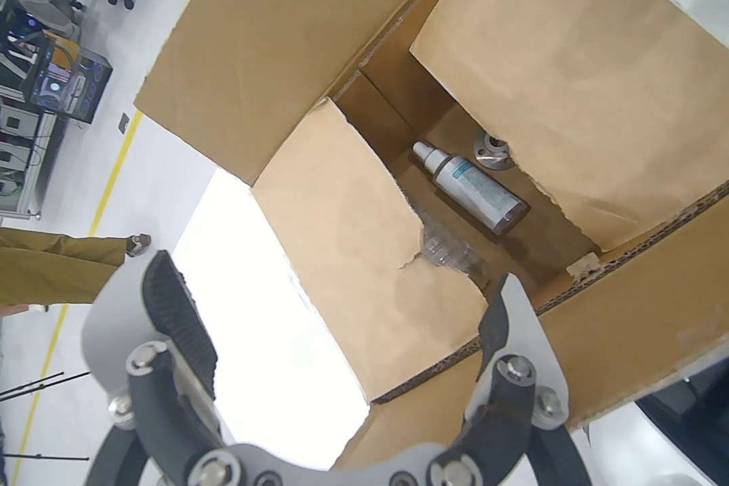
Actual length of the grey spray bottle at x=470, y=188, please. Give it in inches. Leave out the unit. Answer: 5.6
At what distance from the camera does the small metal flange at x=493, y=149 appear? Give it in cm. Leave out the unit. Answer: 34.1
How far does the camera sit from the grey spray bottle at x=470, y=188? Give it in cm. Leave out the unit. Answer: 33.2
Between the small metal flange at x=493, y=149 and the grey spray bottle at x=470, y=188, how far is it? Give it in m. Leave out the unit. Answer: 0.053
